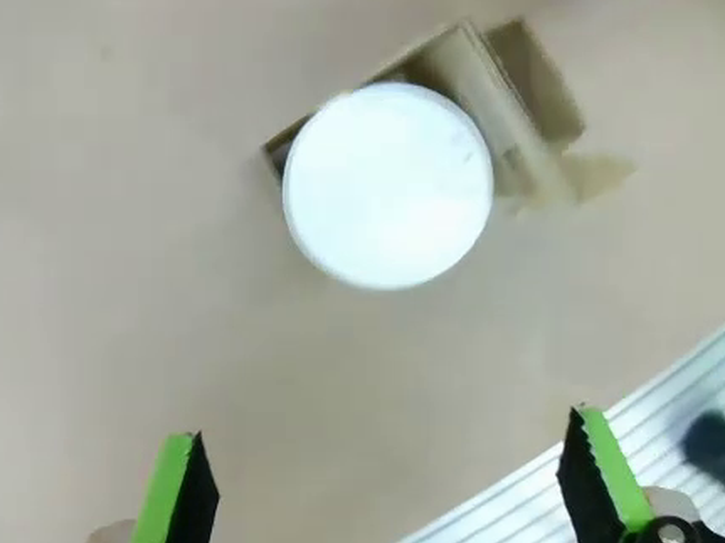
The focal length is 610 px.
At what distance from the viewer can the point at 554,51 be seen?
43.9 cm

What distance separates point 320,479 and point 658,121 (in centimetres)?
40.3

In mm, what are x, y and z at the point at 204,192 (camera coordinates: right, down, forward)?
(-112, -56, 420)

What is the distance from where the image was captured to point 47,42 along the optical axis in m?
0.388

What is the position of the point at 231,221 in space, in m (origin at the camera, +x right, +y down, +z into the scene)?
(-0.093, -0.036, 0.425)

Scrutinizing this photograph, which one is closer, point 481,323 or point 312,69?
point 312,69

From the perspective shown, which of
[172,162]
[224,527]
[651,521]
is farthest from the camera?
[224,527]

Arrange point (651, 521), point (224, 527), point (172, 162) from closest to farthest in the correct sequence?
point (651, 521), point (172, 162), point (224, 527)

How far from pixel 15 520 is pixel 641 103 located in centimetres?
63.2

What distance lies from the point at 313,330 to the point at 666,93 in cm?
35.1

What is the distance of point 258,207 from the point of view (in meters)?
0.427

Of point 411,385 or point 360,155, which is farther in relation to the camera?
point 411,385

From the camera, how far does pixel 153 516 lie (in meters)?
0.106

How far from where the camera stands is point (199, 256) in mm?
425

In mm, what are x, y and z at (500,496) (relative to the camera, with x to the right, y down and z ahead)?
(154, 249, 634)

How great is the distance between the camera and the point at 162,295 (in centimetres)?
42.5

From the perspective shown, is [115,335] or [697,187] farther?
[697,187]

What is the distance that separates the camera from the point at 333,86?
42.2 cm

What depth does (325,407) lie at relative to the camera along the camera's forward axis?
0.453m

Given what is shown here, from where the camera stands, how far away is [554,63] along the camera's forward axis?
0.440m

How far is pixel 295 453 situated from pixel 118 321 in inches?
6.58

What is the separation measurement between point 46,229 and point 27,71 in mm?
120

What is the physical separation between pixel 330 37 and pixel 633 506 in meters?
0.388
